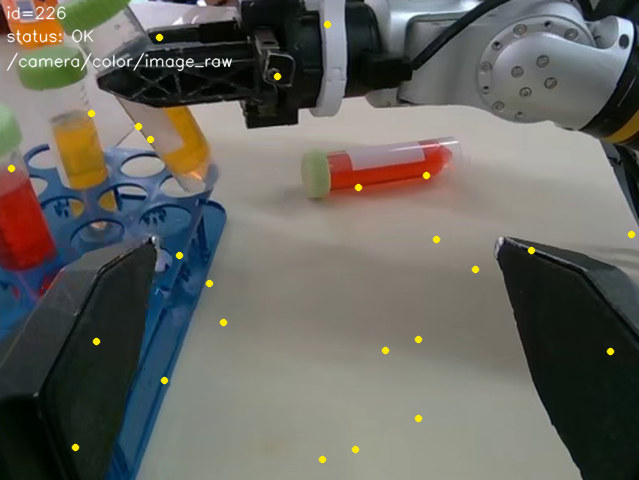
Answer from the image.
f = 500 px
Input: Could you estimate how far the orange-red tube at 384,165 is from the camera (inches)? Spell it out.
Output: fourteen inches
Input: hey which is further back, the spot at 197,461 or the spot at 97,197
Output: the spot at 97,197
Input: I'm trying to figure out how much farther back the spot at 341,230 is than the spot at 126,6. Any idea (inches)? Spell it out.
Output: five inches
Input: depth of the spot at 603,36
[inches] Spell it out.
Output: ten inches
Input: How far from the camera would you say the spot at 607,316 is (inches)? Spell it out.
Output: three inches
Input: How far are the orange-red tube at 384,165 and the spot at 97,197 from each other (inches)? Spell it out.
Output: eight inches
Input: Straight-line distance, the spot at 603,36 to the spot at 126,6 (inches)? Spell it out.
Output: nine inches
